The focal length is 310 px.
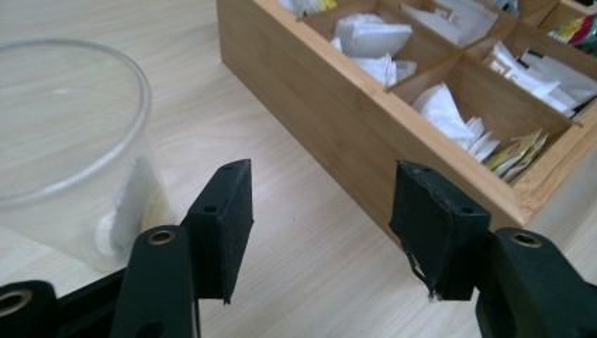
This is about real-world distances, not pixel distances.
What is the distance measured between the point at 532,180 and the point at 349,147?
0.285 feet

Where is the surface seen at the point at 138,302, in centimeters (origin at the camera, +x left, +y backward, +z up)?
(2.7, -5.2, -2.3)

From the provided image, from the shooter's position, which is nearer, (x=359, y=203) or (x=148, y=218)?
(x=148, y=218)

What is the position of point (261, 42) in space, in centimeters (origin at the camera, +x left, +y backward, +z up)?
(2.5, -20.1, 8.3)

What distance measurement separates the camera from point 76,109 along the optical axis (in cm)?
12.8

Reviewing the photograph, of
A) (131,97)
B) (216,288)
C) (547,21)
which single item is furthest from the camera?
(547,21)

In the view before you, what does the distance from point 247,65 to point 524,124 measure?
7.28 inches

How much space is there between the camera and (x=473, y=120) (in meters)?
0.19

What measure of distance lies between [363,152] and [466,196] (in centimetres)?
9.3

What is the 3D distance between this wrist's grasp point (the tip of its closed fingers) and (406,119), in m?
0.06

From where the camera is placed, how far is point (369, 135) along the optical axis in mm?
159

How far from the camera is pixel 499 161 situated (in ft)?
0.54

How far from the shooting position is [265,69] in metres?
0.21

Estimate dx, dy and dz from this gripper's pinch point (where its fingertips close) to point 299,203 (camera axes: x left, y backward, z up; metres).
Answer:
(0.009, -0.081, -0.014)

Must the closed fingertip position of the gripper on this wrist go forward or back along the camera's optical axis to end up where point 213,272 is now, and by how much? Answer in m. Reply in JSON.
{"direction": "back", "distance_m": 0.039}

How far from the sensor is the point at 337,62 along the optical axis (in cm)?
15.9

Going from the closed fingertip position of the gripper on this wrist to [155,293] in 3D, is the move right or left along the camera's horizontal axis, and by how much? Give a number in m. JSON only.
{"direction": "left", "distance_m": 0.035}

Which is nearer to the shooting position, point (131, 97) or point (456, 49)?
point (131, 97)

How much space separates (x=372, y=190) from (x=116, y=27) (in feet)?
0.89

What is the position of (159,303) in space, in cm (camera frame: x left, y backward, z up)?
(2.3, -5.1, -2.3)

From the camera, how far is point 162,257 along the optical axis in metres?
0.06

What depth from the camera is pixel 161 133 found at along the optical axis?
21.3 centimetres

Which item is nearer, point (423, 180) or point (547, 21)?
point (423, 180)

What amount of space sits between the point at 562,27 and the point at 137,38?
34.6 cm

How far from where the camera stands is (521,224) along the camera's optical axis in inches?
4.55

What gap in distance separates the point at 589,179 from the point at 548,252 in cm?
23.7

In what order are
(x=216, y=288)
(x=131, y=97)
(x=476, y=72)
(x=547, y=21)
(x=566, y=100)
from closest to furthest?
(x=216, y=288) → (x=131, y=97) → (x=476, y=72) → (x=566, y=100) → (x=547, y=21)
